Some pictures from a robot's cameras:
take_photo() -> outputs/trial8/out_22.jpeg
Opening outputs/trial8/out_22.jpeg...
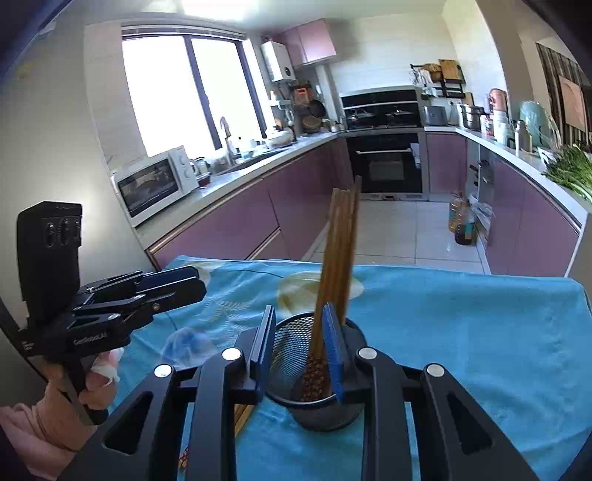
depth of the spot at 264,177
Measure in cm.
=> From the lens, the spot at 264,177 is about 115.5 cm away.
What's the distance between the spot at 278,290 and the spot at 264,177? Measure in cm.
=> The direct distance between the spot at 278,290 and the spot at 264,177 works out to 93.5 cm.
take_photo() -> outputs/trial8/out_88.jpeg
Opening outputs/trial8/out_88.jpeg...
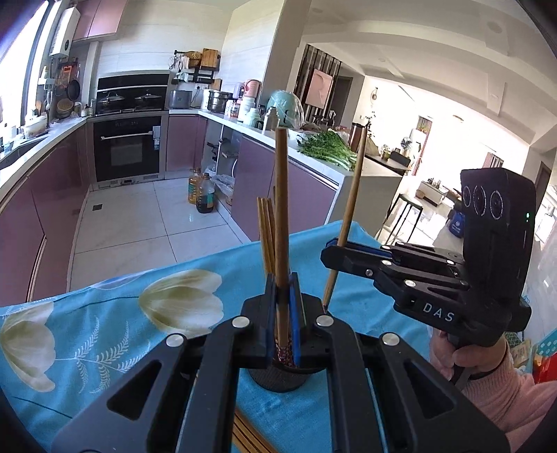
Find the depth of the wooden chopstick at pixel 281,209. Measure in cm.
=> The range from the camera to the wooden chopstick at pixel 281,209 is 10.8 cm.
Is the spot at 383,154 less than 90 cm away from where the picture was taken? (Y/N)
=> N.
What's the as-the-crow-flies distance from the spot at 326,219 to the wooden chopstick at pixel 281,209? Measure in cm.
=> The 3D distance between the spot at 326,219 and the wooden chopstick at pixel 281,209 comes to 75.7 cm.
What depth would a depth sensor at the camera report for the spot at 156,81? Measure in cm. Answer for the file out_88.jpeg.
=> The scene depth at the spot at 156,81 is 169.1 cm.
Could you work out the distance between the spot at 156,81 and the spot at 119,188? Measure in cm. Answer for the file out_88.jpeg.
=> The spot at 156,81 and the spot at 119,188 are 125.3 cm apart.
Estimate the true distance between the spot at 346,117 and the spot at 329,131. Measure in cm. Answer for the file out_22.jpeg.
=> The actual distance between the spot at 346,117 and the spot at 329,131 is close to 27.1 cm.
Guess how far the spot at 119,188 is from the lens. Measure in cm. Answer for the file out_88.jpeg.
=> As far as I can tell, the spot at 119,188 is 175.4 cm from the camera.
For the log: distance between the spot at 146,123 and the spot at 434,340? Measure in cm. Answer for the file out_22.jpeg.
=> As the crow flies, the spot at 146,123 to the spot at 434,340 is 170.8 cm.
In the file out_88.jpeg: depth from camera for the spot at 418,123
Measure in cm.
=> The depth of the spot at 418,123 is 462.2 cm.
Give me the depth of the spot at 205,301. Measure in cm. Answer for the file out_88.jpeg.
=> Looking through the camera, the spot at 205,301 is about 28.4 cm away.
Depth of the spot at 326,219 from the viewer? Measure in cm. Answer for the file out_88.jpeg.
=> The spot at 326,219 sits 84.3 cm from the camera.
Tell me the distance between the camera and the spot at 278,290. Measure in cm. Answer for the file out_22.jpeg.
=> The camera is separated from the spot at 278,290 by 36.1 cm.
